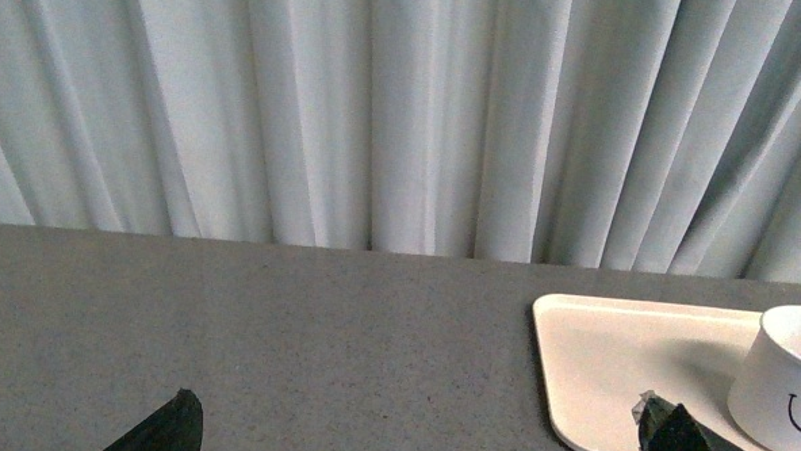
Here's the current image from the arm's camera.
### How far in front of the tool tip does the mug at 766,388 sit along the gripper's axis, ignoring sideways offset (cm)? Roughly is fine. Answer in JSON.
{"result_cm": 22}

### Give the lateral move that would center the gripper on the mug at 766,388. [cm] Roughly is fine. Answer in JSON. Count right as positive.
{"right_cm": 27}

